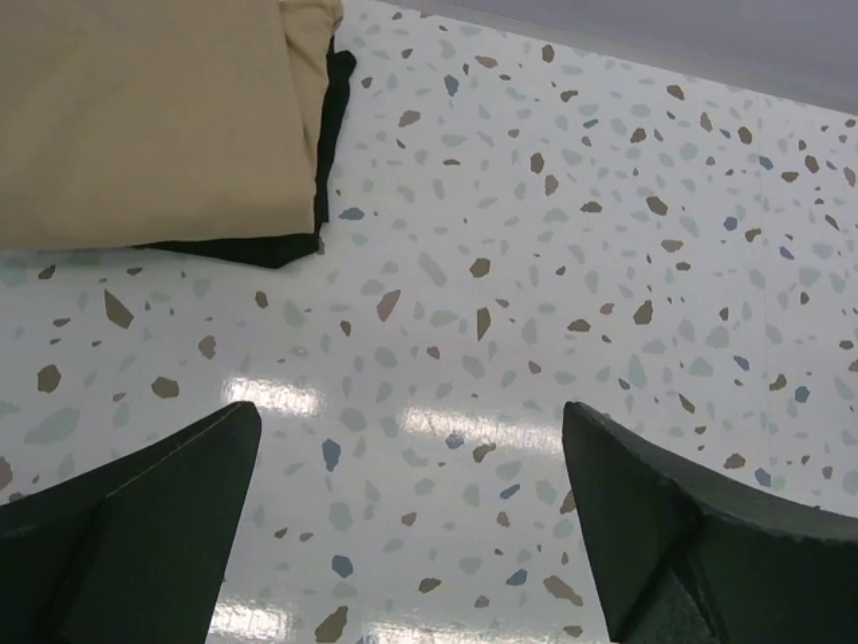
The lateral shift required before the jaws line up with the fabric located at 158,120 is 18 cm left.
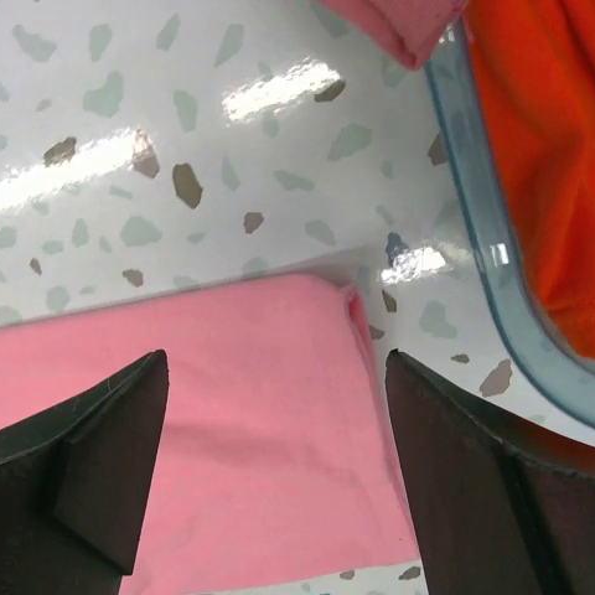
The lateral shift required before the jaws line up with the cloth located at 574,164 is 9 cm right.
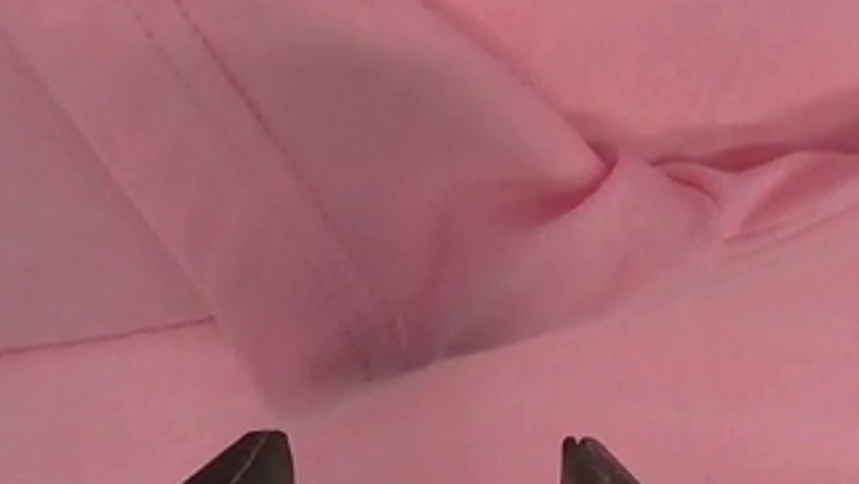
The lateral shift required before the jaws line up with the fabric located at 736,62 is 5 cm right.
